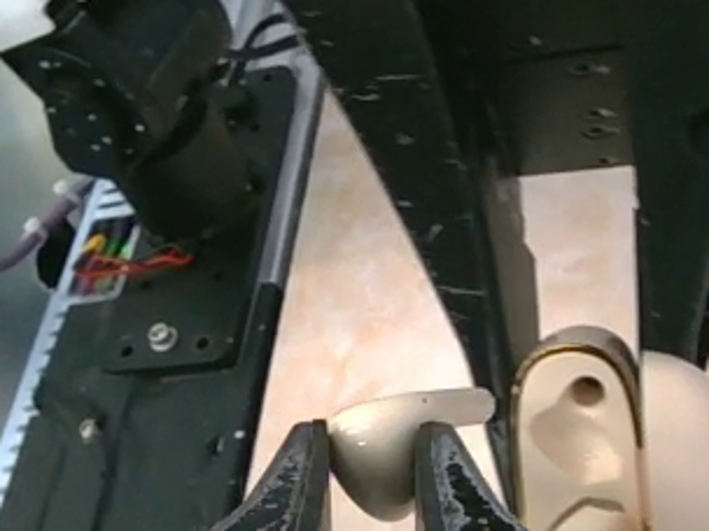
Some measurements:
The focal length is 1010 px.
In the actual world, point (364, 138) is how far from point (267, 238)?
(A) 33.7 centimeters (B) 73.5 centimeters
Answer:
A
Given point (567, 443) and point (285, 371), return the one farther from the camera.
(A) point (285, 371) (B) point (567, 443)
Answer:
A
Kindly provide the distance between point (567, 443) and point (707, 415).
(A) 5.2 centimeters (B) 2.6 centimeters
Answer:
B
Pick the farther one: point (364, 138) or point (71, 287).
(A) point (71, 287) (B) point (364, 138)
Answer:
A
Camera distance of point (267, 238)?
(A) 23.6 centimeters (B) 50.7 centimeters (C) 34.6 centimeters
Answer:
B
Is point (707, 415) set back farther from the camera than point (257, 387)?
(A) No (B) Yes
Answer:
A
